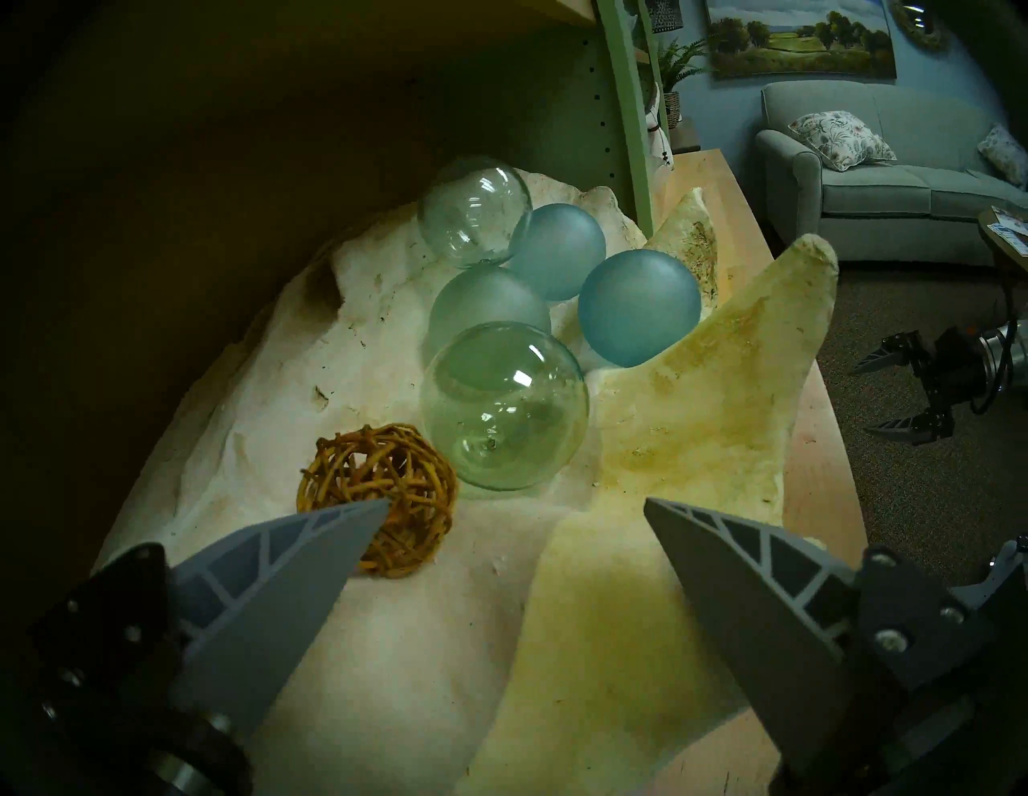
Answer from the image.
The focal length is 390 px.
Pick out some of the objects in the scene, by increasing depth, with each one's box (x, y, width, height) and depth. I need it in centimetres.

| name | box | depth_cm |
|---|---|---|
| brown wicker ball | [296, 424, 162, 153] | 19.1 |
| clear glass ball | [420, 322, 169, 169] | 22.4 |
| blue frosted glass ball | [578, 249, 124, 118] | 25.7 |
| clear glass ball | [425, 264, 126, 95] | 29.5 |
| clear glass ball | [417, 157, 115, 111] | 31.0 |
| blue frosted glass ball | [507, 203, 99, 98] | 34.3 |
| floral throw pillow | [789, 111, 108, 61] | 144.5 |
| green potted plant | [658, 38, 52, 91] | 162.6 |

